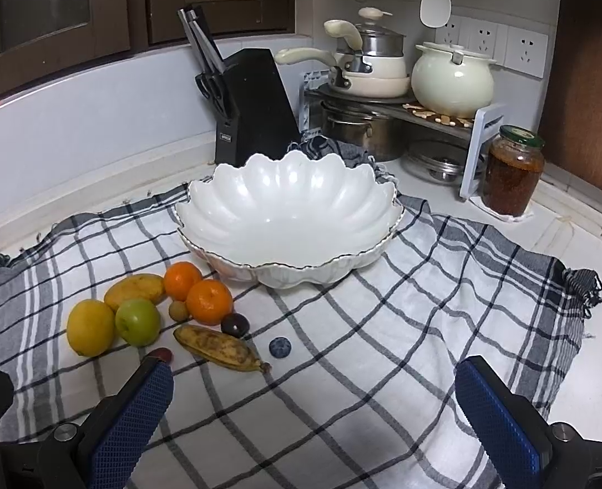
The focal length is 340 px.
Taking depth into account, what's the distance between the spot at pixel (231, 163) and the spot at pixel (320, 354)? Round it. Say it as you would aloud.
Forty-four centimetres.
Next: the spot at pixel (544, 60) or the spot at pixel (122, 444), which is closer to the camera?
The spot at pixel (122, 444).
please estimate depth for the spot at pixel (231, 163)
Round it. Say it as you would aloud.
Sixty-three centimetres.
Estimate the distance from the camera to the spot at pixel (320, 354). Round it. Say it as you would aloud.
Thirty-two centimetres.
